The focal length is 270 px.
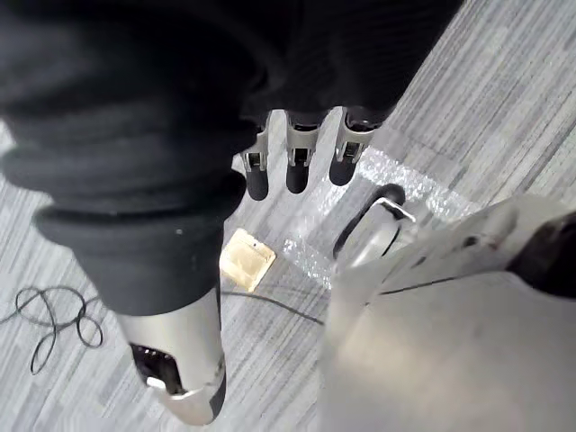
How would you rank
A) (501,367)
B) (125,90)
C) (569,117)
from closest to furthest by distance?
1. (125,90)
2. (501,367)
3. (569,117)

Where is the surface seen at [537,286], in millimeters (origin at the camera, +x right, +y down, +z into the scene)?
(81, 19, 84)

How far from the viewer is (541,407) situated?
0.068m

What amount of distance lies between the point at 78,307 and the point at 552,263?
36.66 inches

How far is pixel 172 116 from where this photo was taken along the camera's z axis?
45 mm

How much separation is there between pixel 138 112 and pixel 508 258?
0.401 feet

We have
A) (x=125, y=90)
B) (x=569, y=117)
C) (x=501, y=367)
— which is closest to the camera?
(x=125, y=90)

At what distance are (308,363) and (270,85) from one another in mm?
636

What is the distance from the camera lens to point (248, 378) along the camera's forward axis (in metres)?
0.630

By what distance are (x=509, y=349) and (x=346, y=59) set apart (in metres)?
0.094

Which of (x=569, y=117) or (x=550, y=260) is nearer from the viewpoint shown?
(x=550, y=260)

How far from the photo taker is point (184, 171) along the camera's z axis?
4.9 cm

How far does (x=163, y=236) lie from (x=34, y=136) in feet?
0.082

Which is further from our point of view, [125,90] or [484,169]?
[484,169]

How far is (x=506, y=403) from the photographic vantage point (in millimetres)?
74

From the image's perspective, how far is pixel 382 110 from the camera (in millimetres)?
100

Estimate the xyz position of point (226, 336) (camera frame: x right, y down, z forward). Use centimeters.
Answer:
(-13.1, 26.1, 64.3)

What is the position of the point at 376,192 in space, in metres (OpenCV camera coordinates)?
(0.201, -0.073, 0.575)

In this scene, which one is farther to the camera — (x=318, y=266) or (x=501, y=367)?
(x=318, y=266)

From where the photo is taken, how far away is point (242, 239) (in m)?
0.636

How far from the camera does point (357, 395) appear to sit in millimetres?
127

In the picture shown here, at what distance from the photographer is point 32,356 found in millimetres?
764

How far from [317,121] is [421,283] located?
99 mm
